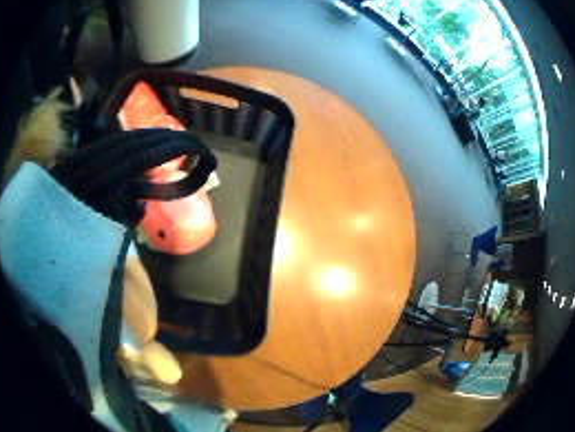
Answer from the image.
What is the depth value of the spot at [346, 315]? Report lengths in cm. 36.2
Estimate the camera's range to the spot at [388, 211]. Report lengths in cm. 44.7
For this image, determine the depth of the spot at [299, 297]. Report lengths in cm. 33.6
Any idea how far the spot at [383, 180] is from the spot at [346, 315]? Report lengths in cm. 40.1
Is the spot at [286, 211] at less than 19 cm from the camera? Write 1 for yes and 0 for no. 0
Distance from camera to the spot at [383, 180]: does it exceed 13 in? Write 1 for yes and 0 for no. 1
